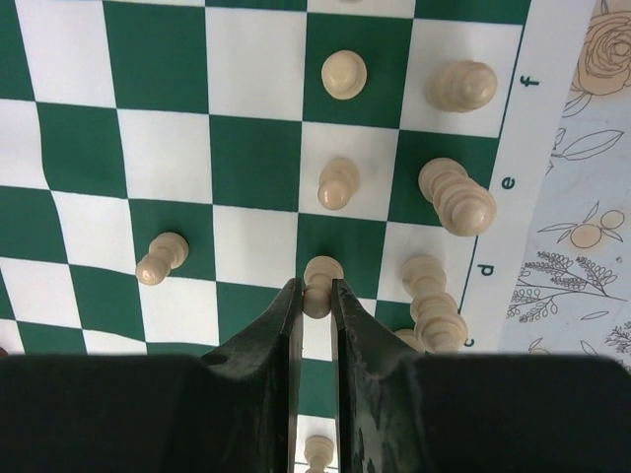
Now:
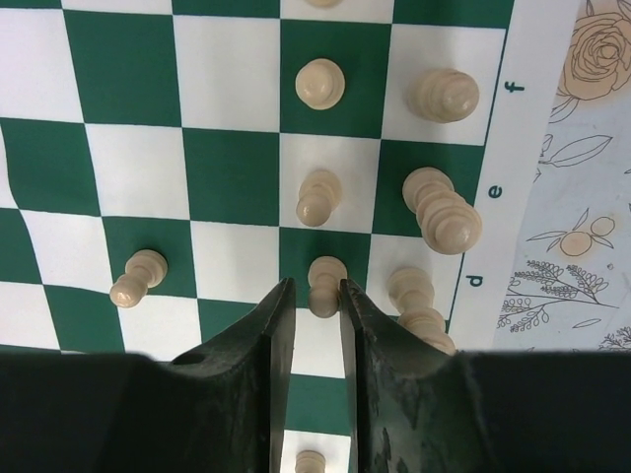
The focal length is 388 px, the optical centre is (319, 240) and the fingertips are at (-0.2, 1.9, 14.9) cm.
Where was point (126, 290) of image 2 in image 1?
[151, 269]
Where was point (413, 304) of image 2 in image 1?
[426, 288]
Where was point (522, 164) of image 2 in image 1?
[534, 156]
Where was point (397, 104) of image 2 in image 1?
[416, 96]
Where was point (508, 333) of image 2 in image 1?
[517, 323]
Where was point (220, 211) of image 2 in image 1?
[242, 196]
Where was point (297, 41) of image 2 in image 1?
[322, 34]
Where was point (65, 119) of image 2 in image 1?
[98, 104]
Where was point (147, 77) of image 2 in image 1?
[178, 65]
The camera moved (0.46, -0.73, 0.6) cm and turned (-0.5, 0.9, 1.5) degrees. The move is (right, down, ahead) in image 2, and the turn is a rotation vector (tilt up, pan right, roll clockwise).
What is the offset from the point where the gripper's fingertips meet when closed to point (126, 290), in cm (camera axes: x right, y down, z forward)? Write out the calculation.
Same point in image 1: (151, 269)
Lens distortion: small
With the camera's turn undone = (151, 269) rotated by (0.5, -0.9, -1.5) degrees = (145, 270)
Disparity in y = 270 - 290 = -20 px
Pixels from centre = 270 - 240 = 30 px
Depth = (focal length × move down - pixels from centre × move ahead) / disparity = (388 × (-0.73) - 30 × 0.6) / (-20) = (-283.24 - 18) / (-20) = -301.24 / (-20) = 15.1 cm
Right of the camera = (x - centre x) × depth / focal length = (126 - 319) × 15.1 / 388 = -7.5 cm
Down from the camera = (y - centre y) × depth / focal length = (290 - 240) × 15.1 / 388 = 1.9 cm
Offset = (right, down, depth) - fingertips = (-7.5, 1.9, 15.1) - (-0.2, 1.9, 14.9) = (-7.3, 0.0, 0.2) cm
Is that point where the fingertips would close? no
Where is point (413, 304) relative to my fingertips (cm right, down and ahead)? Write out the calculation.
Same point in image 1: (426, 288)
Lens distortion: small
With the camera's turn undone = (426, 288) rotated by (0.5, -0.9, -1.5) degrees = (421, 282)
Disparity in y = 282 - 304 = -22 px
Pixels from centre = 282 - 240 = 42 px
Depth = (focal length × move down - pixels from centre × move ahead) / disparity = (388 × (-0.73) - 42 × 0.6) / (-22) = (-283.24 - 25.2) / (-22) = -308.44 / (-22) = 14.0 cm
Right of the camera = (x - centre x) × depth / focal length = (413 - 319) × 14.0 / 388 = 3.4 cm
Down from the camera = (y - centre y) × depth / focal length = (304 - 240) × 14.0 / 388 = 2.3 cm
Offset = (right, down, depth) - fingertips = (3.4, 2.3, 14.0) - (-0.2, 1.9, 14.9) = (3.6, 0.4, -0.9) cm
Is that point where the fingertips would close? maybe
